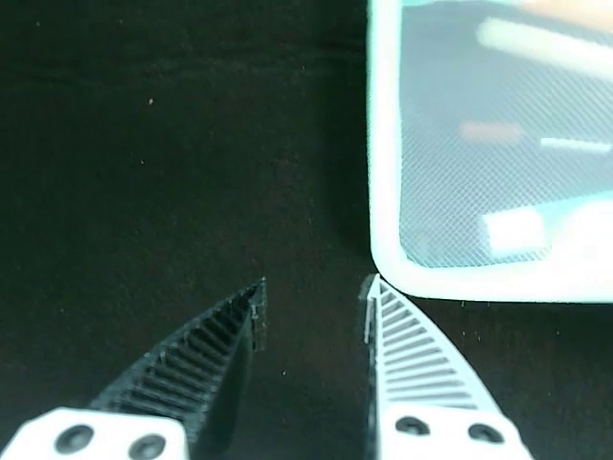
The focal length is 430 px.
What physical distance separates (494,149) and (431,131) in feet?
0.096

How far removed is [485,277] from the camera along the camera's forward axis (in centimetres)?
19.7

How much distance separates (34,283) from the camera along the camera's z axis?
22.9cm

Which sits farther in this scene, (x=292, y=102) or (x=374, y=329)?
(x=292, y=102)

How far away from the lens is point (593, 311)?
20.2 cm

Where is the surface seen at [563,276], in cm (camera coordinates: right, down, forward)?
(11.5, 2.1, 19.5)

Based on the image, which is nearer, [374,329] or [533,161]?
[374,329]

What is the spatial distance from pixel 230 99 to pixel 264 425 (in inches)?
6.51

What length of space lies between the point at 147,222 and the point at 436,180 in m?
0.144

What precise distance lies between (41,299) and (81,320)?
0.080 feet

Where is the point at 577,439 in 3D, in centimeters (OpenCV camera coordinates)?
(13.1, 10.1, 20.8)

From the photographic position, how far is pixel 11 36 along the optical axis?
0.706ft

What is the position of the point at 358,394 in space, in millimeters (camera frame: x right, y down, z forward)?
(27, 82, 218)

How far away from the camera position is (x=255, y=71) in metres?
0.206

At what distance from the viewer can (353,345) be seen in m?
0.215

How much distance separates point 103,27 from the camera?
0.689 feet

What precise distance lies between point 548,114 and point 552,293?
8.0 centimetres

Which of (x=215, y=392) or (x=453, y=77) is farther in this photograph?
(x=453, y=77)

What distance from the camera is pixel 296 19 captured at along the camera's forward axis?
0.201 m

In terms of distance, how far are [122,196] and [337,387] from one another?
0.145 m

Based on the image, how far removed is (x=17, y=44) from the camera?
21.5 cm
